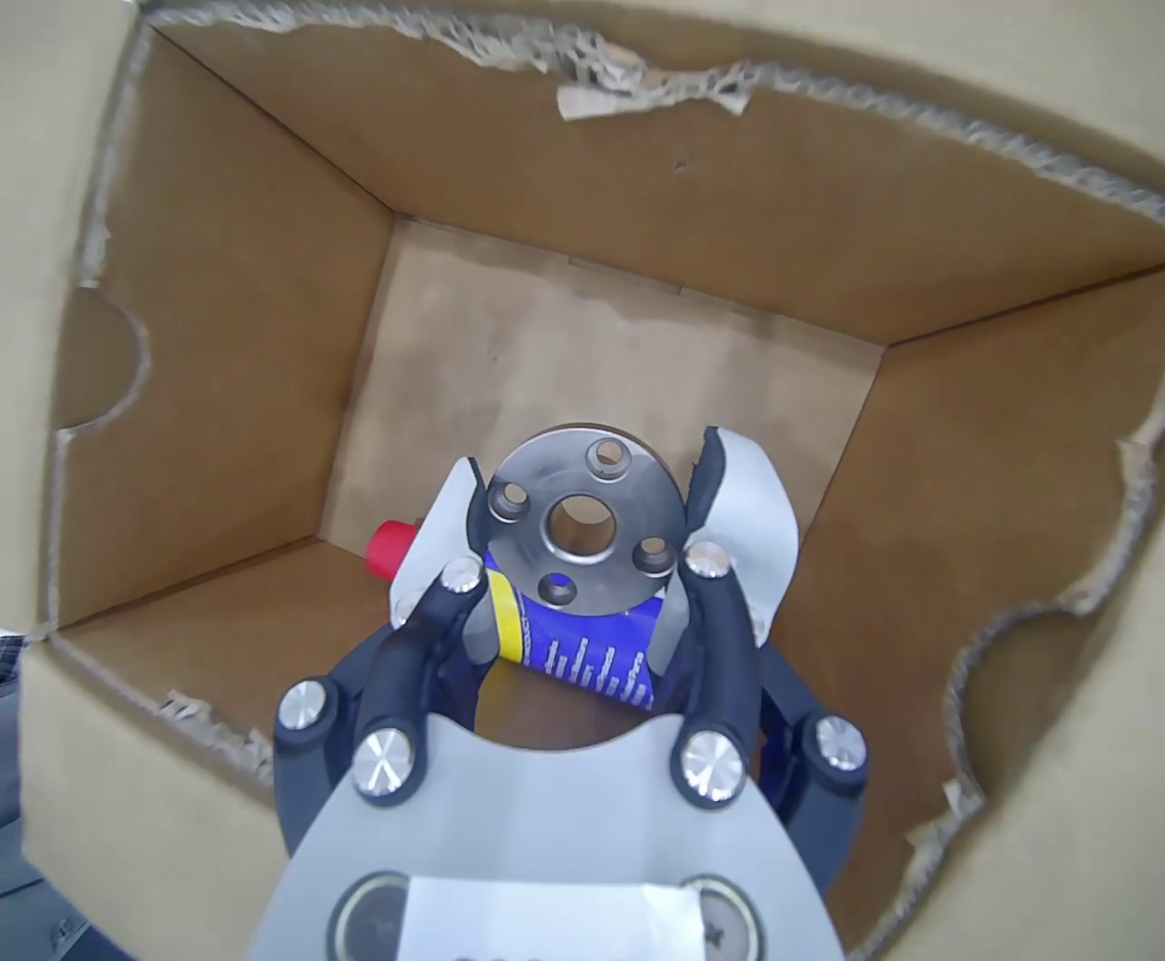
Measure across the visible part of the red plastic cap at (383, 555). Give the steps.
Real size ≈ 3.1 cm
Edges: (373, 575), (401, 522)
Size in the image = sqrt((401 - 373)^2 + (575 - 522)^2) = 60 px
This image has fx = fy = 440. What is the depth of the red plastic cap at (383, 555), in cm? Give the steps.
Distance from the camera = focal length * real size / size in the image = 440 * 3.1 / 60 = 22.7 cm
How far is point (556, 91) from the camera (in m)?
0.109
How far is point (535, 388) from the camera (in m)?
0.251
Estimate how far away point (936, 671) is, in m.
0.121
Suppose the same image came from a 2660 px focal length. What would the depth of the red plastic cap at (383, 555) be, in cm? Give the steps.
Distance from the camera = focal length * real size / size in the image = 2660 * 3.1 / 60 = 137.4 cm
